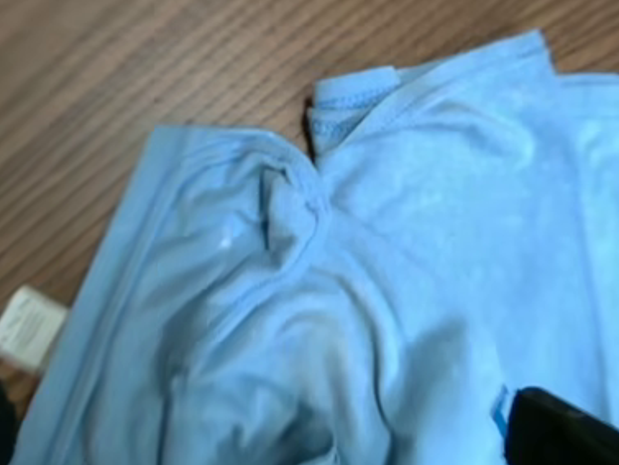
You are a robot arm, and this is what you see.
The spot at (572, 69) is farther from the camera than the spot at (56, 165) by 6 centimetres.
The spot at (30, 368) sits 20 centimetres from the camera.
The camera sees the spot at (609, 340) at a depth of 27 centimetres.
The camera's distance to the spot at (447, 186) is greater than its distance to the spot at (4, 112) by 5 centimetres.
In this image, the depth of the spot at (68, 354) is roughly 20 centimetres.
